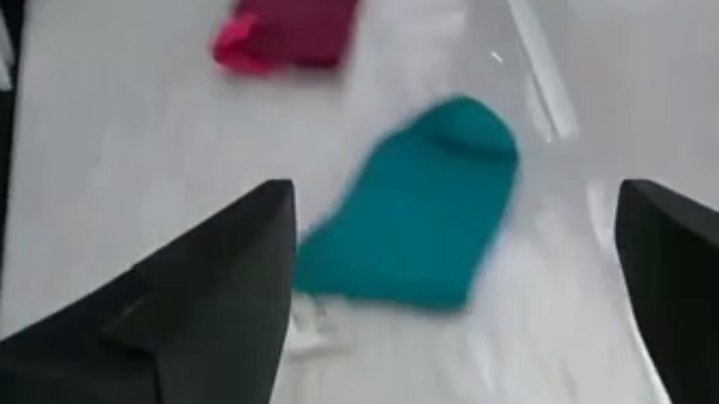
what correction lines the end effector up with the teal sock? horizontal and vertical
A. 0.8 centimetres left / 14.1 centimetres down
B. 0.8 centimetres left / 14.1 centimetres up
A. 0.8 centimetres left / 14.1 centimetres down
quick check: the maroon fabric garment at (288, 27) left or right of the tool tip
A. left
B. right
A. left
How far from the camera would you say the teal sock is?
A. 24.4 centimetres
B. 52.0 centimetres
C. 75.9 centimetres
D. 35.7 centimetres
D. 35.7 centimetres
remaining end effector advance to the maroon fabric garment?
A. 48.5 centimetres
B. 30.9 centimetres
B. 30.9 centimetres
